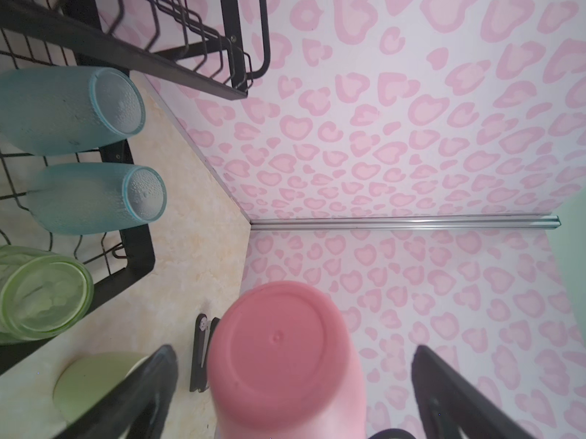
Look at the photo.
how far is it pixel (85,51) to pixel (572,220)
Use centimeters. Return JSON.

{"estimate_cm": 105.3}

What's the distance to pixel (526,209) from the camera position, in centimeters? Return JSON.

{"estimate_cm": 74.0}

Distance to pixel (123,171) exceeds distance to pixel (85,51) by how much, in centimeters? Return JSON.

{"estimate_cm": 13.9}

depth from camera for pixel (471,314)
Use centimeters. Return JSON.

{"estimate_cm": 70.3}

how far away is pixel (513,186) from pixel (471,314)
Use centimeters. Return JSON.

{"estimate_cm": 34.9}

